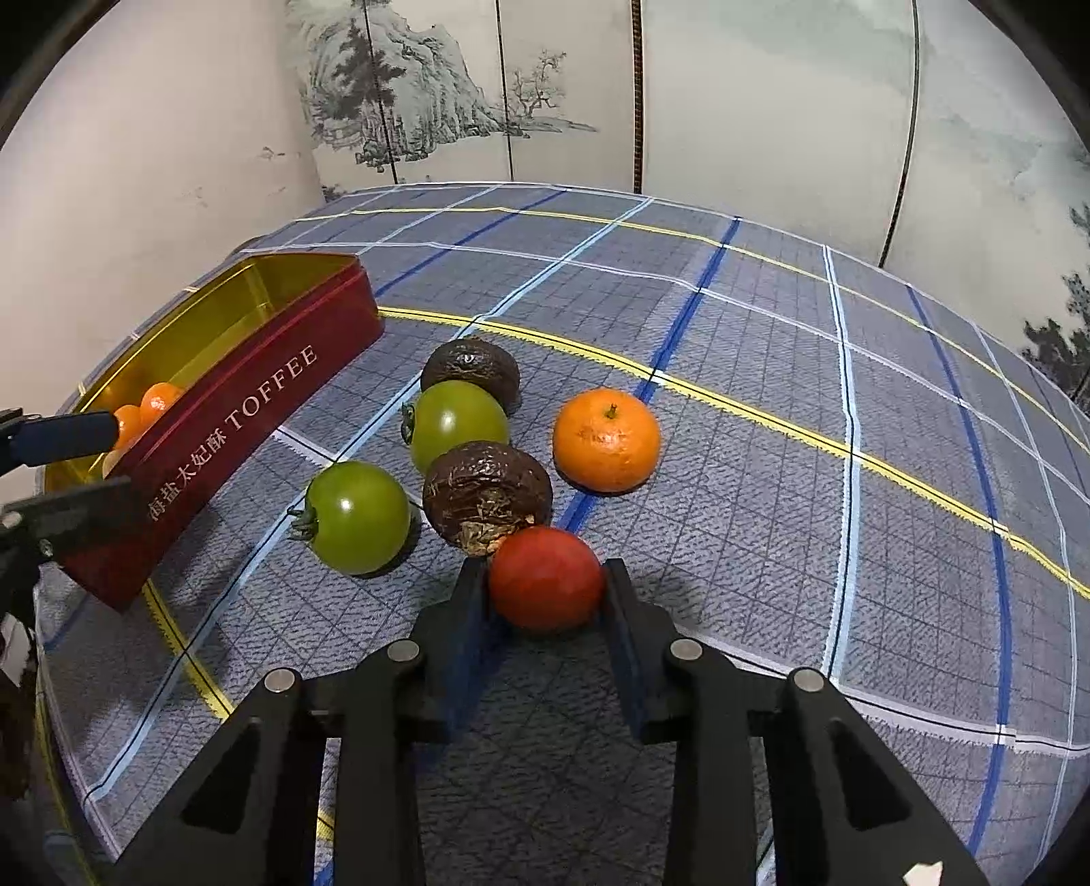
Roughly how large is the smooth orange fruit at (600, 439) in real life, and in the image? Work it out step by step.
Physical size ≈ 3.6 cm
Opposite edges: (553, 433), (659, 448)
Size in pixels = √((659 − 553)² + (448 − 433)²) = 107 px
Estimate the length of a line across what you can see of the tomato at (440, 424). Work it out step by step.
Physical size ≈ 3.6 cm
Opposite edges: (403, 438), (498, 403)
Size in pixels = √((498 − 403)² + (438 − 403)²) = 101 px
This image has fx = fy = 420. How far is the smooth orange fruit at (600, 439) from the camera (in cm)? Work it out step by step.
Depth = focal length × physical size / size in pixels = 420 × 3.6 / 107 = 14.1 cm
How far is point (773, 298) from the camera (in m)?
0.244
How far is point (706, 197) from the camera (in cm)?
62.7
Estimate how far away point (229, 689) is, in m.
0.102
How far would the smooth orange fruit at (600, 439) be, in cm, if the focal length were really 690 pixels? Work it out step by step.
Depth = focal length × physical size / size in pixels = 690 × 3.6 / 107 = 23.2 cm
